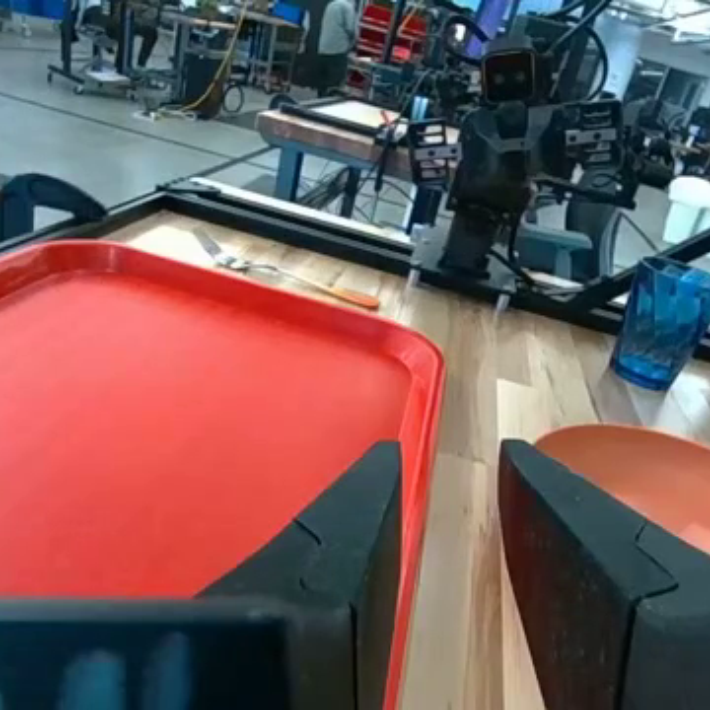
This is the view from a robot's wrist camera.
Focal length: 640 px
### What's the blue cup at (677,296)'s width, in cm?
7.3 cm

### wondering how long the blue cup at (677,296) is
Answer in cm.
12.9 cm

### Which object, the red tray at (54,432) or the blue cup at (677,296), has more distance to the camera?
The blue cup

